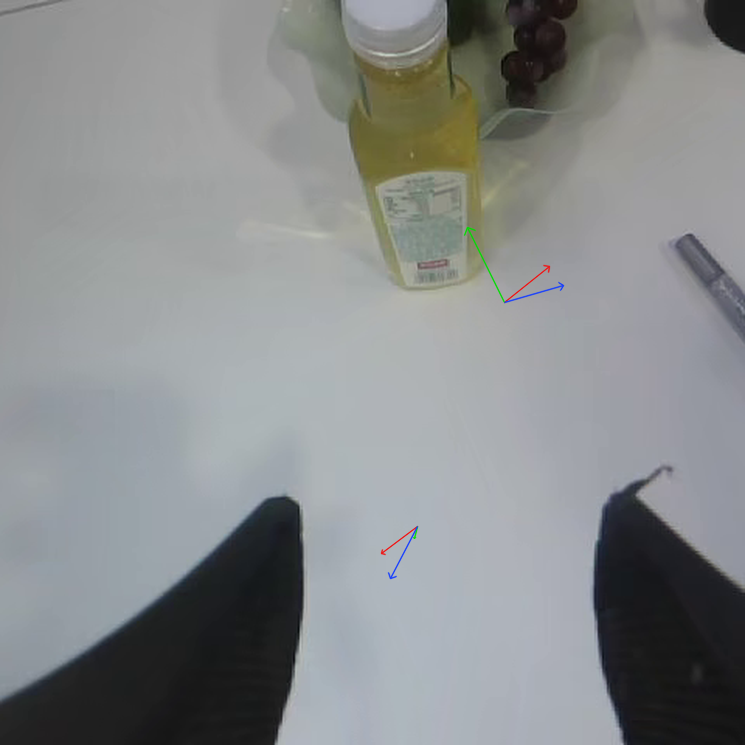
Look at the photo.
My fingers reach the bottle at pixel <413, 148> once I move 0.5 in to the left, 1.3 in up and 9.6 in forward.
